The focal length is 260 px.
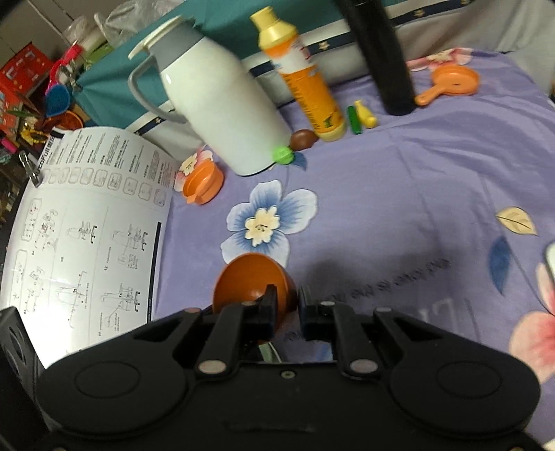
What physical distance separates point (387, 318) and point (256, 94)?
40.9cm

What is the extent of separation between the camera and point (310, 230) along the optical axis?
34.9cm

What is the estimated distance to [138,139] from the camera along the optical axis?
564 mm

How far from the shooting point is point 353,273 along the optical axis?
28.7cm

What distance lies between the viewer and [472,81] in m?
0.303

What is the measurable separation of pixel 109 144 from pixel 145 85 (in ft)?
0.556

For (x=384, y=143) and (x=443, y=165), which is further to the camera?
(x=384, y=143)

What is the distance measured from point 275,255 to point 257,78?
355 millimetres

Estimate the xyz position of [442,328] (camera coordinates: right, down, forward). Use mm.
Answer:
(151, 96, 205)

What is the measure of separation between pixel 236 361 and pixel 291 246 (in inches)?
11.60

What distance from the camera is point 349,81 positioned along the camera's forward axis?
1.491ft

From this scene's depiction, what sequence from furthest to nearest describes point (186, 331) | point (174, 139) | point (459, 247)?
1. point (174, 139)
2. point (459, 247)
3. point (186, 331)

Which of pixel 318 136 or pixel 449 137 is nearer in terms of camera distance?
pixel 449 137

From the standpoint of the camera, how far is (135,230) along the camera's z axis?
0.505 m

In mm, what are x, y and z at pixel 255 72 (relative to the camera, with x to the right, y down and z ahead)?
(-64, -316, 451)

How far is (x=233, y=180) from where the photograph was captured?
503 millimetres

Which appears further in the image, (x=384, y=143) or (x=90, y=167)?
(x=90, y=167)

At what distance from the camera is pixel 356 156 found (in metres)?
0.371

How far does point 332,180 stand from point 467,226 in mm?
202

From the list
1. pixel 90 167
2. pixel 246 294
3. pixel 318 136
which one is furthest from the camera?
pixel 90 167

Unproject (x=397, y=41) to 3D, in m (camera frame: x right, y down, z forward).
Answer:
(0.157, -0.268, 0.271)

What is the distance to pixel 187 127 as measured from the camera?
0.581 m

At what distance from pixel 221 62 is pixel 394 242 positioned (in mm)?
353
